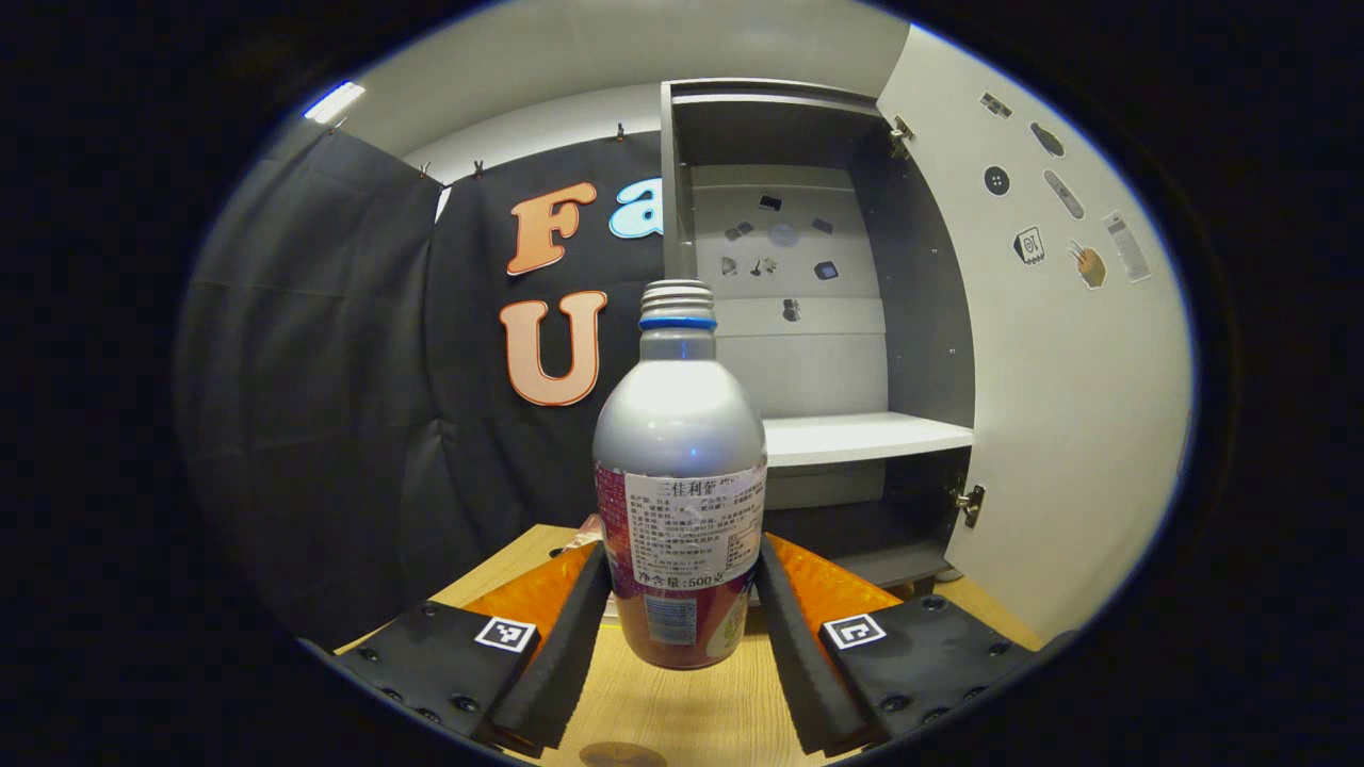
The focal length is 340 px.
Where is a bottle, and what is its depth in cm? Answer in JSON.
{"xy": [679, 440], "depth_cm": 9.6}
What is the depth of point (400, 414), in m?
0.697
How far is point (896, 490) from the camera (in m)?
0.495
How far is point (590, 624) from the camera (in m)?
0.089
